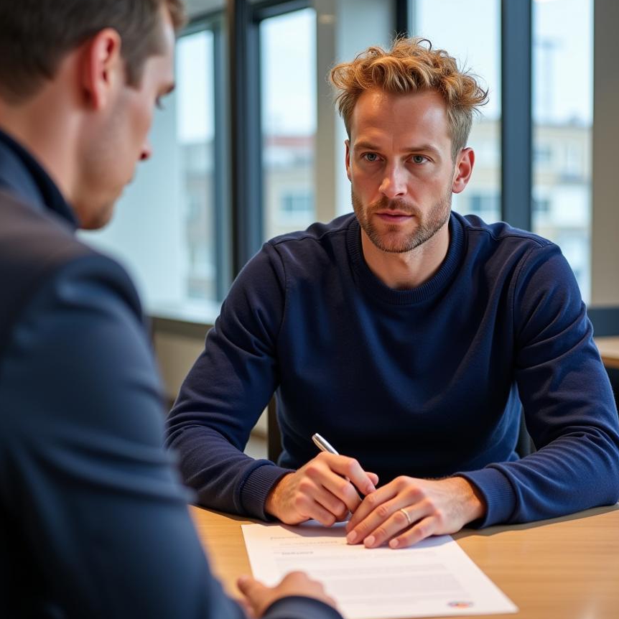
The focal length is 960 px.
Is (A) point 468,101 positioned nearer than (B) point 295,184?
Yes

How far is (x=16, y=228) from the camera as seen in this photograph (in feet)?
2.16

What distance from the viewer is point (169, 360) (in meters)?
6.44

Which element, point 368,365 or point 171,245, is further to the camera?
point 171,245

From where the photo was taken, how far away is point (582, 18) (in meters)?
4.79

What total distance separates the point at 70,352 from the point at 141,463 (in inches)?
3.5

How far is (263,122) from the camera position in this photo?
663 cm

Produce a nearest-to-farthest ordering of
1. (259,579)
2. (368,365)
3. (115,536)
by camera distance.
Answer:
1. (115,536)
2. (259,579)
3. (368,365)

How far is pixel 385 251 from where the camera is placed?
1755 millimetres

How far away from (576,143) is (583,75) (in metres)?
0.34

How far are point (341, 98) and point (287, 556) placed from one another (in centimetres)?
97

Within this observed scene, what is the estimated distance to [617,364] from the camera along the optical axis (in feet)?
10.8

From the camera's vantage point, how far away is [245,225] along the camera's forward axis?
552 centimetres

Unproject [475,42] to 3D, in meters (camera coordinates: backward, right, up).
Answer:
(-5.34, 0.92, 1.48)

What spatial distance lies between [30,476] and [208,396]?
104cm

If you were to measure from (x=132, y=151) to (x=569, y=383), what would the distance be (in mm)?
986

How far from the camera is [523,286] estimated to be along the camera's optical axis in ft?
5.58

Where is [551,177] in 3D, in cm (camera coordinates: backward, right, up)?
(-508, 128, 70)

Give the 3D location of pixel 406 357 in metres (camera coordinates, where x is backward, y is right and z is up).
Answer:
(-1.71, 0.17, -0.09)

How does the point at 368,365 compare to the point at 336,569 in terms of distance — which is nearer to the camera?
the point at 336,569

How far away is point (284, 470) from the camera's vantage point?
1408mm

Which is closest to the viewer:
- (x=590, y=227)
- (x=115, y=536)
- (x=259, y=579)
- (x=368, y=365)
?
(x=115, y=536)

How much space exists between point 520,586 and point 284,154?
5.61m
